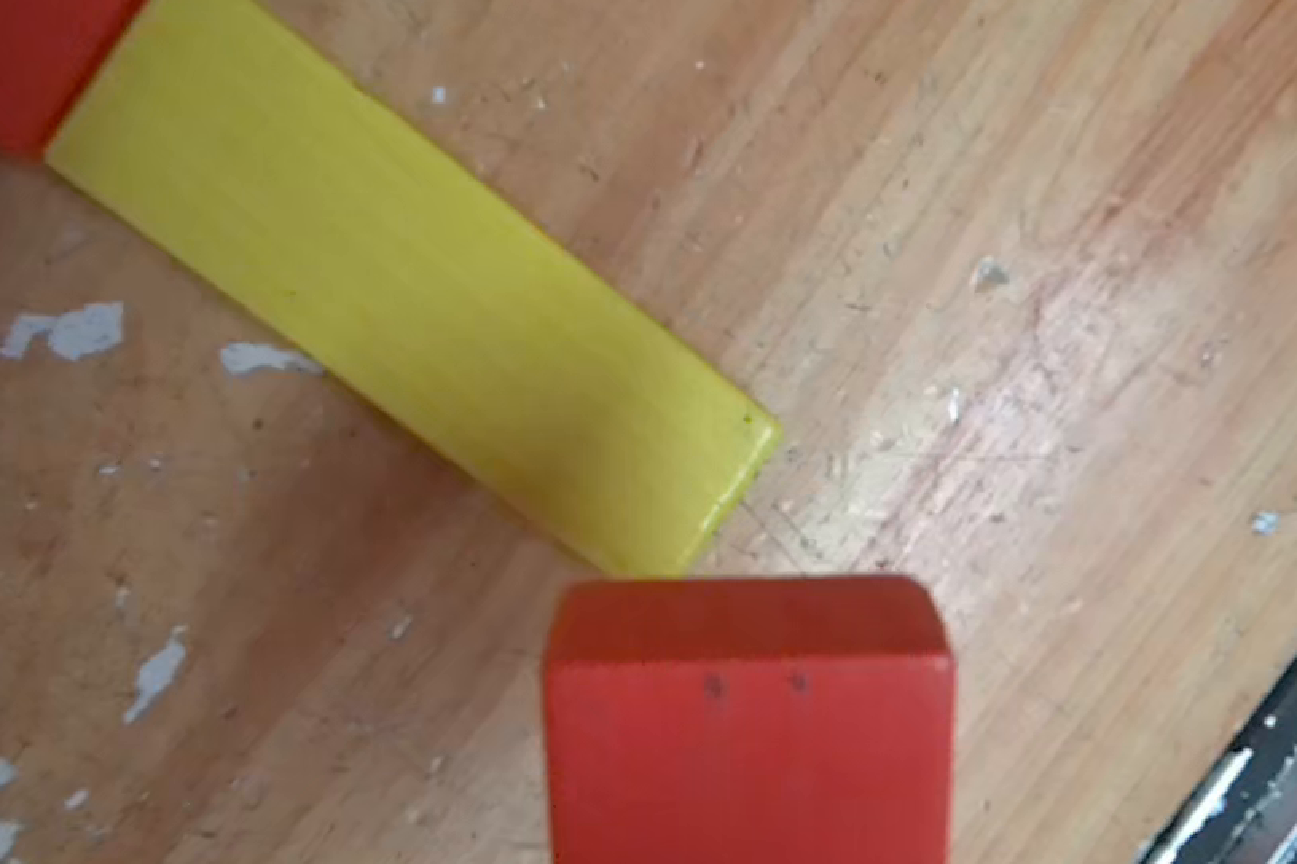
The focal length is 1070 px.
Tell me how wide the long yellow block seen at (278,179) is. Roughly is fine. 28 mm.
